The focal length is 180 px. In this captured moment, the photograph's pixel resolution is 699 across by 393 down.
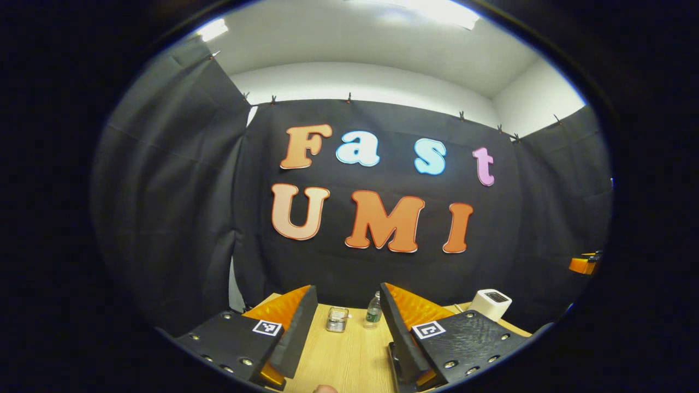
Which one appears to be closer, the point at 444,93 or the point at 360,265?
the point at 360,265

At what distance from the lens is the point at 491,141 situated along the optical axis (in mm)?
830

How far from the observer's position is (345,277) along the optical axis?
0.813m

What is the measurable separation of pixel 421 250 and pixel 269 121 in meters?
1.299

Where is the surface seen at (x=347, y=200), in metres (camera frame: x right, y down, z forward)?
(-0.006, 0.000, 0.863)

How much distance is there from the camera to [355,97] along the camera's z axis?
1050 millimetres

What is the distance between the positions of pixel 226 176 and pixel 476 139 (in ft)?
5.201

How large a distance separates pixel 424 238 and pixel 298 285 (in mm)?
736

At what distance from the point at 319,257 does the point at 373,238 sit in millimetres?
297

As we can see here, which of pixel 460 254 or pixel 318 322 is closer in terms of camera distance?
pixel 318 322

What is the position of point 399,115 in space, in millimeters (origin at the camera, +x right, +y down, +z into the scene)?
(316, -604, 938)

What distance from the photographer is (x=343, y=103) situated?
99.7 centimetres

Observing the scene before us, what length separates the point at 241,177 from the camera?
941 millimetres

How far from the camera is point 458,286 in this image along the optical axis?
74.8 centimetres

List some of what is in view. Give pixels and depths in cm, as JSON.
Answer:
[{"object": "bottle", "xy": [373, 311], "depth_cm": 52.7}]

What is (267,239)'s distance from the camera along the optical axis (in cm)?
90.0

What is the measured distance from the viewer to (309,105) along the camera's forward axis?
1015 mm
